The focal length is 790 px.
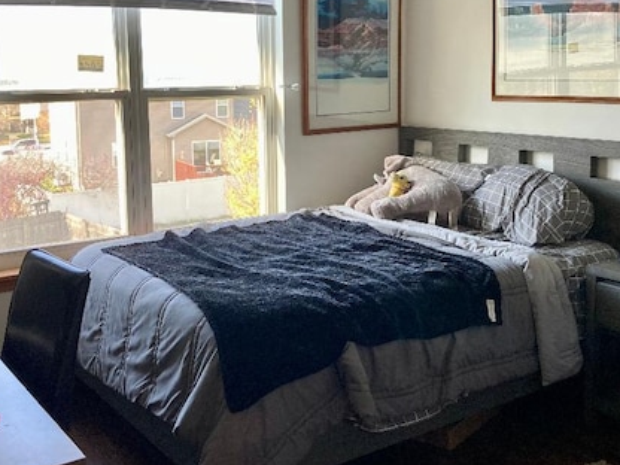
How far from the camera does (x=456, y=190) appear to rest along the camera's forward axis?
3.82 m

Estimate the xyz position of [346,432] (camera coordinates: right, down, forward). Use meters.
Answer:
(0.12, 0.64, 2.60)

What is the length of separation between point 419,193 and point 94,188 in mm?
1557

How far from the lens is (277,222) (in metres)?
3.84

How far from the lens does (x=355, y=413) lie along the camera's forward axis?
2552 millimetres

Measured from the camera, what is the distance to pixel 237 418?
2.33m

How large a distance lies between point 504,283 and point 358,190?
175 cm

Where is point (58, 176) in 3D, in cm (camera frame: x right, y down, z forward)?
(-117, -26, 368)

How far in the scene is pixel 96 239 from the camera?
383 cm

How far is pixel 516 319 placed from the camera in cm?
302

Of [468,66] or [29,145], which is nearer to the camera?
[29,145]

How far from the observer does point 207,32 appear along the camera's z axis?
4001 mm

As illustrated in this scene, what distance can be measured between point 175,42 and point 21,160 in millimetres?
937

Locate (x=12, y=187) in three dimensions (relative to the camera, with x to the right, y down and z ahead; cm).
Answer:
(-134, -21, 358)

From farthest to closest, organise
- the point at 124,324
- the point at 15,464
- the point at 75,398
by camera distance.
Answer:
the point at 75,398, the point at 124,324, the point at 15,464

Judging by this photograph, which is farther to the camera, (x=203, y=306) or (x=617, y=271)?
(x=617, y=271)

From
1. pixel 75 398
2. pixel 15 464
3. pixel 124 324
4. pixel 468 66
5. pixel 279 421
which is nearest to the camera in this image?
pixel 15 464

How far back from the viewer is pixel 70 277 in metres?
2.03

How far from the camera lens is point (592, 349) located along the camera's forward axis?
10.4 feet

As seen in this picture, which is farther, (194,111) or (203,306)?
(194,111)

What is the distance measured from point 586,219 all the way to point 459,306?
1026 millimetres

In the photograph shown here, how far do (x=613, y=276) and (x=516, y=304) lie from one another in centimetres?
40

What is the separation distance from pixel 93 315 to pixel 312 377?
1.02 metres
